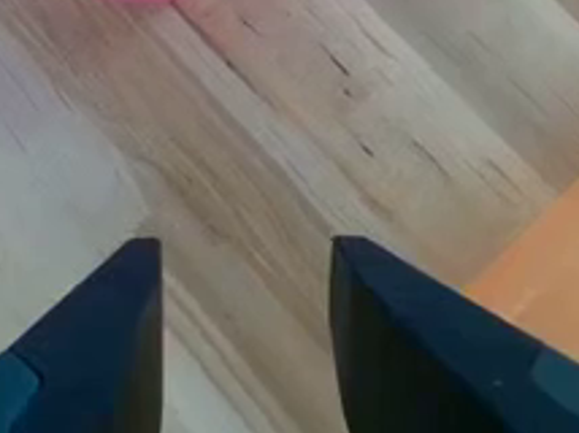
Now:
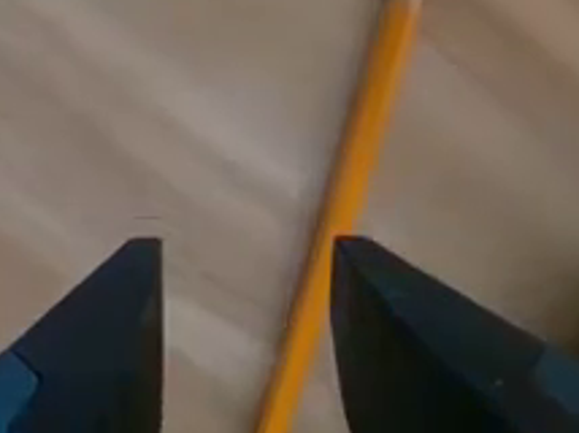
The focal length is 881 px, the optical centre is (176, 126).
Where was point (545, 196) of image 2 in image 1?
out of view
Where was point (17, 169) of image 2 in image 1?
out of view
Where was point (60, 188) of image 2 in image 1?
out of view
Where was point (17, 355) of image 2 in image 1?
on the gripper
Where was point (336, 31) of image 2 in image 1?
out of view
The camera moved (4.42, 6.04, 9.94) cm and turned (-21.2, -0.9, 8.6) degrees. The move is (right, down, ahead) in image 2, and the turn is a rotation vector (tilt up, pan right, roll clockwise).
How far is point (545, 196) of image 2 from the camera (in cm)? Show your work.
In image 1: out of view, so can't triangulate
Estimated depth ≈ 21.5 cm
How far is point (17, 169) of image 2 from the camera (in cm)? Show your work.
In image 1: out of view, so can't triangulate
Estimated depth ≈ 21.5 cm
